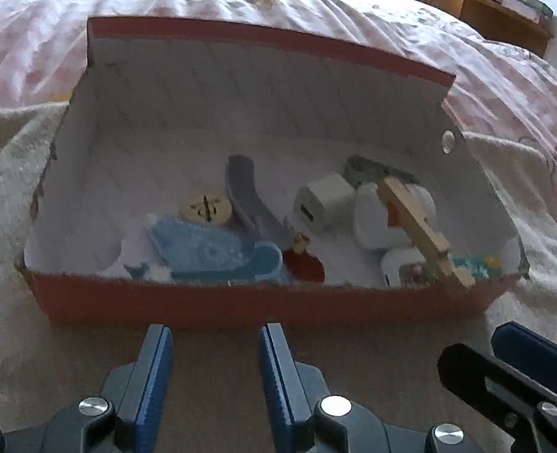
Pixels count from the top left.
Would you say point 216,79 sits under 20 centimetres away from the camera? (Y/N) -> N
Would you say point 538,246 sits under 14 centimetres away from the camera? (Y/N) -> N
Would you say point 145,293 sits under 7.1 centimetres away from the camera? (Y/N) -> N
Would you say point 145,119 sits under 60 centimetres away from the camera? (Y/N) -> Y
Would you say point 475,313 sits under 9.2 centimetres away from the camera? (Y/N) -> N
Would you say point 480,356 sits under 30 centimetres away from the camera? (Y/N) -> Y
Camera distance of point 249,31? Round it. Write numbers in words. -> Twenty-two centimetres
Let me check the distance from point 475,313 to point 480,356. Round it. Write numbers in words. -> Thirteen centimetres
